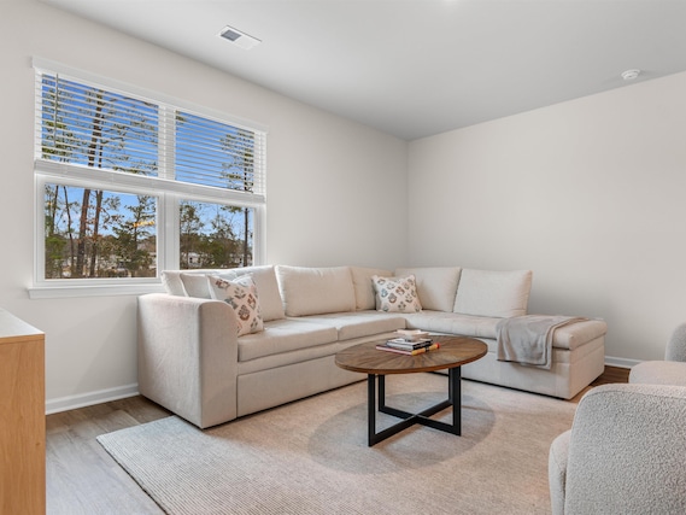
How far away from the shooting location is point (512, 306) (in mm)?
3646

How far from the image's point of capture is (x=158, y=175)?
321 cm

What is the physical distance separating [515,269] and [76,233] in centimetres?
417

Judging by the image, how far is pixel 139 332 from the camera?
9.74 ft

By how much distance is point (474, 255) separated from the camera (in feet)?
15.7

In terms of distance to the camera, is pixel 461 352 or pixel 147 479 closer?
pixel 147 479

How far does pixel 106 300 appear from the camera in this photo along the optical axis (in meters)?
2.90

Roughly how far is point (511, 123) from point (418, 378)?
10.1 ft

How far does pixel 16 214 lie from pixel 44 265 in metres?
0.36

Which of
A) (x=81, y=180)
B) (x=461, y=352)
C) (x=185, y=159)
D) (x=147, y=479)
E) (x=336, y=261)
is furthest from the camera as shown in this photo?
(x=336, y=261)

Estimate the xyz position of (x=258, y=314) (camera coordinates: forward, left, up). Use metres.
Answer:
(2.89, 0.61, -0.41)

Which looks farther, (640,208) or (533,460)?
(640,208)

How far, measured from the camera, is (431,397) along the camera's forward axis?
2844mm

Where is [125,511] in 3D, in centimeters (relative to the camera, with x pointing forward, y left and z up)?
(161, 86, -101)

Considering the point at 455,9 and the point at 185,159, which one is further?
the point at 185,159

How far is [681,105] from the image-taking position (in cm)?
341

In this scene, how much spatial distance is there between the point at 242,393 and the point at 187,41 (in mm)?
2601

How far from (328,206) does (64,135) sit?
2467mm

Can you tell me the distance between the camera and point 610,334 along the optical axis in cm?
380

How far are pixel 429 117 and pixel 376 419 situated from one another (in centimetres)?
346

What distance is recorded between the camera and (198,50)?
10.4 feet

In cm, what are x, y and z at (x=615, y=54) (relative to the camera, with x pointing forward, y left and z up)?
(311, -219, 162)

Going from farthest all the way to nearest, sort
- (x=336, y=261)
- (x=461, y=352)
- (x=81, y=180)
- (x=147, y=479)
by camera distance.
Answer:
(x=336, y=261)
(x=81, y=180)
(x=461, y=352)
(x=147, y=479)
